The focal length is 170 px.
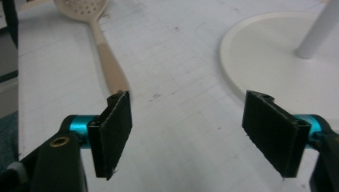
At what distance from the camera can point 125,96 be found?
10.2 centimetres

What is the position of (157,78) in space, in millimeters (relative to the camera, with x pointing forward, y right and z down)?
(232, -16, -23)

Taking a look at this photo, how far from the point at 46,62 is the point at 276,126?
1.060 ft

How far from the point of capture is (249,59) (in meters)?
0.22

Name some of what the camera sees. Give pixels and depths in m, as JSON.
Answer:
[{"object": "spoon", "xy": [105, 51], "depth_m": 0.266}]

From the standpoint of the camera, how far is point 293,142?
0.229ft

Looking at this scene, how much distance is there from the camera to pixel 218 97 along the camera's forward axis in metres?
0.20

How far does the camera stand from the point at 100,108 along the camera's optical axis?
213 millimetres

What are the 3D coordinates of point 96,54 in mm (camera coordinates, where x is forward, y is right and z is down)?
(277, -116, -65)

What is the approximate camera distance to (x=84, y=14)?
13.31 inches

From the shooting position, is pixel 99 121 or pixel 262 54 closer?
pixel 99 121

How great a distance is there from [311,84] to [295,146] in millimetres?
162

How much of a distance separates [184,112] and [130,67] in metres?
0.11

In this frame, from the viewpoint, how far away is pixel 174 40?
0.28 metres

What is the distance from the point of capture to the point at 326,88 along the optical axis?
0.18m

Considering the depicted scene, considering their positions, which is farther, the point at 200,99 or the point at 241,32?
the point at 241,32

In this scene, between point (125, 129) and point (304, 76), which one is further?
point (304, 76)

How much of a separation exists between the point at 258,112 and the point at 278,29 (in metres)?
0.22
